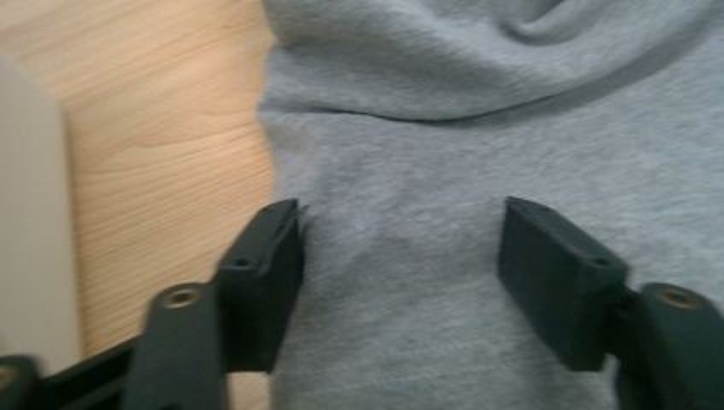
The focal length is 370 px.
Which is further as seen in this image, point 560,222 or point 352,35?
point 352,35

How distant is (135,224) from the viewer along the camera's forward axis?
133mm

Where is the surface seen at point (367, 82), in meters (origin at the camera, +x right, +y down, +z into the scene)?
(0.002, -0.042, 0.127)

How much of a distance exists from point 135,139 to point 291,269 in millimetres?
115

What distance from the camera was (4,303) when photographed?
0.094 meters

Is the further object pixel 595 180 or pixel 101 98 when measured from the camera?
pixel 101 98

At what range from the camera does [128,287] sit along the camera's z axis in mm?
122

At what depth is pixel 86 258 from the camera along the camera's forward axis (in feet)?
0.425

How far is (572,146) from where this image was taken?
12.3 centimetres

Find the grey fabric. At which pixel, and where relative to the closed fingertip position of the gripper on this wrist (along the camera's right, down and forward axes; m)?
(477,128), offset (0.030, -0.034, 0.014)

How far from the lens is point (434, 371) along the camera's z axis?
91mm

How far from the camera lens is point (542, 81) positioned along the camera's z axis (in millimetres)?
118

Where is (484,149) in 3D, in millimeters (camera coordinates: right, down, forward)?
(41, -19, 124)

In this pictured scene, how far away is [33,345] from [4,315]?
0.035 ft

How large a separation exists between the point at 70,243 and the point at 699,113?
21.8cm

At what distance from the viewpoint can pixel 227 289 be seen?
0.067 m

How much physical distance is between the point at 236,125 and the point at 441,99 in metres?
0.082

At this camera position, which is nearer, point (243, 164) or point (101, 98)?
point (243, 164)
